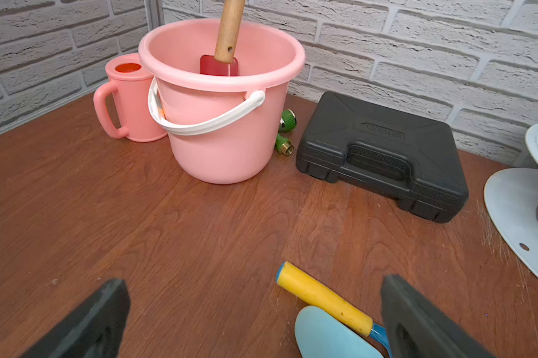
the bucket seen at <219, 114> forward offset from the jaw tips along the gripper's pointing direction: 24 centimeters.
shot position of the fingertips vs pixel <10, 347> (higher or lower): Higher.
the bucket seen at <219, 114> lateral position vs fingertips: Left: 5 centimeters.
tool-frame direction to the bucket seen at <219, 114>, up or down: Down.
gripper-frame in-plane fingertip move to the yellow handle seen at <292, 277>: Right: 4 centimeters and down: 17 centimeters.
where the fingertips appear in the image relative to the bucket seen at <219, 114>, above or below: Below.
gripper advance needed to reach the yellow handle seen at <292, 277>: 14 centimeters.
